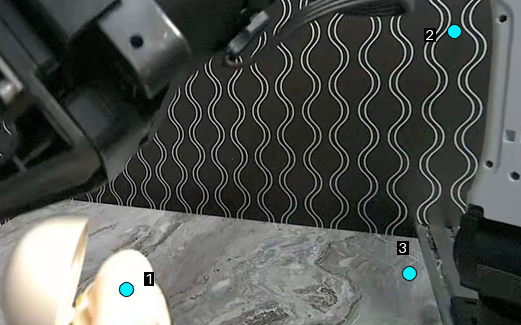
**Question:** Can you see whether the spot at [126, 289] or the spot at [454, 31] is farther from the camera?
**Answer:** The spot at [454, 31], I'd say.

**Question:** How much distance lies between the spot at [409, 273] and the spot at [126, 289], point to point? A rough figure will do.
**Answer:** Best guess: 60cm.

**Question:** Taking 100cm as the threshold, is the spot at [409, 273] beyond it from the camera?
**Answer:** No

